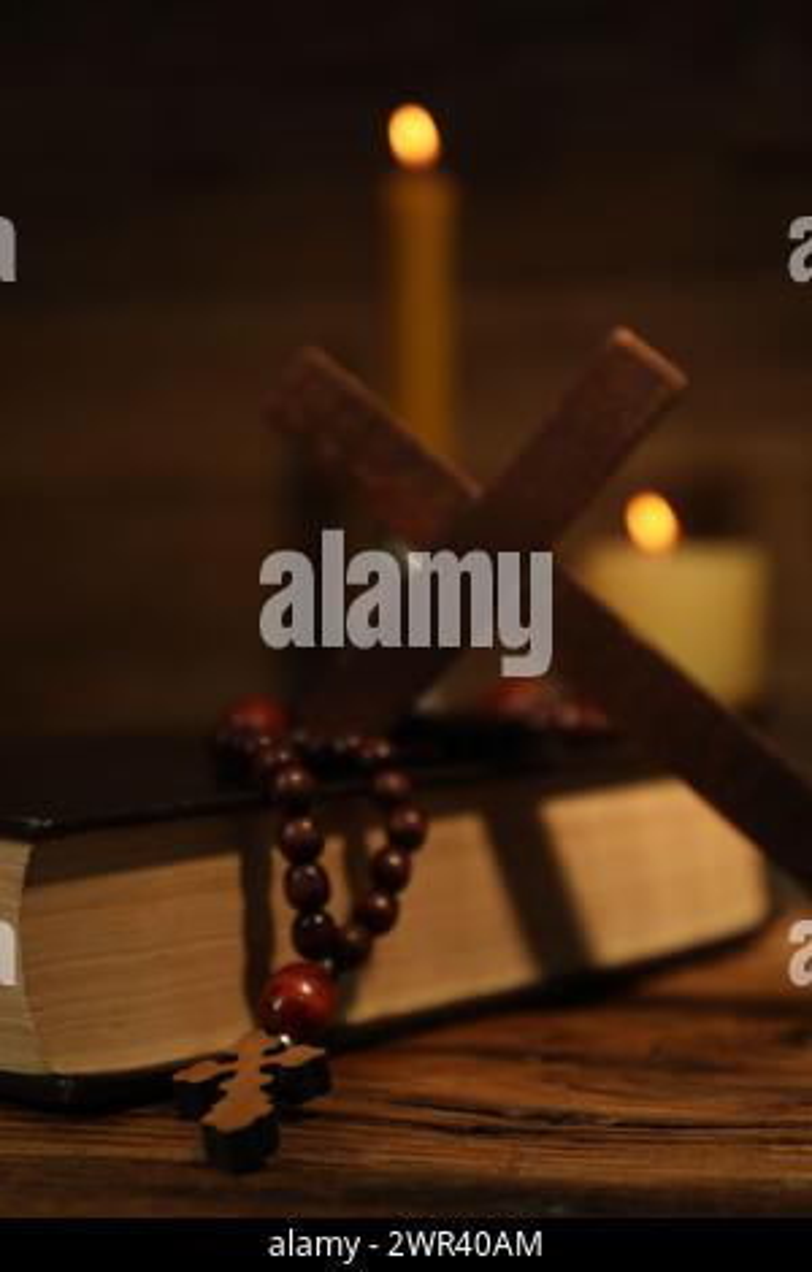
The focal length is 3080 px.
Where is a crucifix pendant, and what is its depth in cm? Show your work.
Pixel: (250, 1097)
Edges: (204, 1132), (320, 1048)
Span in pixels = sqrt((320 - 204)^2 + (1132 - 1048)^2) = 143 px
Actual span: about 2.6 cm
Distance from the camera = focal length * actual span / span in pixels = 3080 * 2.6 / 143 = 56.0 cm
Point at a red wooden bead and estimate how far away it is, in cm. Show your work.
Pixel: (299, 1002)
Edges: (274, 1032), (323, 970)
Span in pixels = sqrt((323 - 274)^2 + (1032 - 970)^2) = 79 px
Actual span: about 1.5 cm
Distance from the camera = focal length * actual span / span in pixels = 3080 * 1.5 / 79 = 58.5 cm
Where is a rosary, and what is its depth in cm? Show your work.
Pixel: (315, 929)
Edges: (250, 1167), (336, 740)
Span in pixels = sqrt((336 - 250)^2 + (1167 - 740)^2) = 436 px
Actual span: about 8.6 cm
Distance from the camera = focal length * actual span / span in pixels = 3080 * 8.6 / 436 = 60.8 cm
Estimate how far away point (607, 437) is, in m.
0.63
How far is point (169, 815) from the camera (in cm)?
59.4
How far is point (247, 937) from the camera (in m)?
0.61
